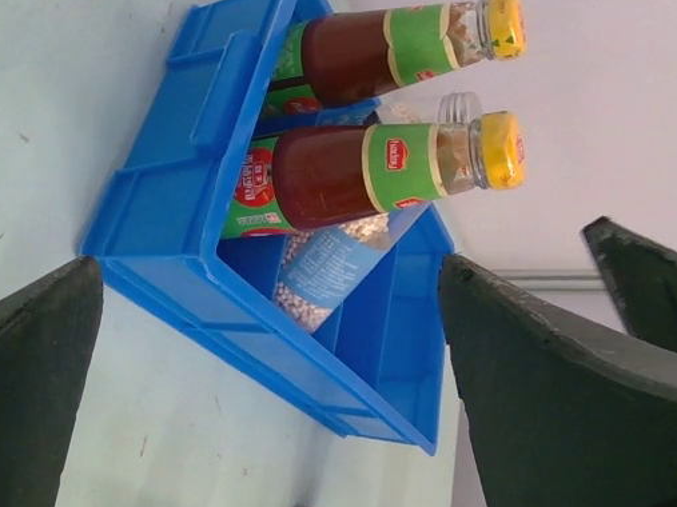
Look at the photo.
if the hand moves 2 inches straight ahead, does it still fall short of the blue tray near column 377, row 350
yes
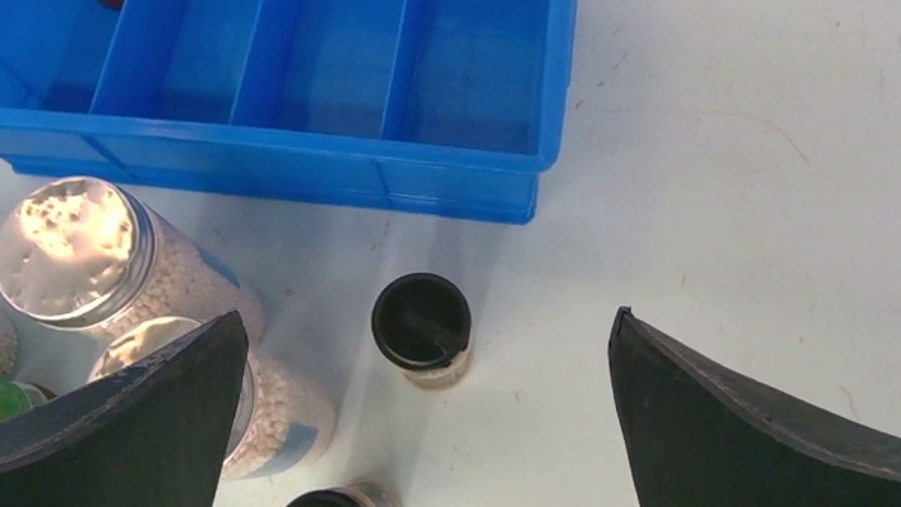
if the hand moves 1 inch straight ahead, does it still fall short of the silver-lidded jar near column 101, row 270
yes
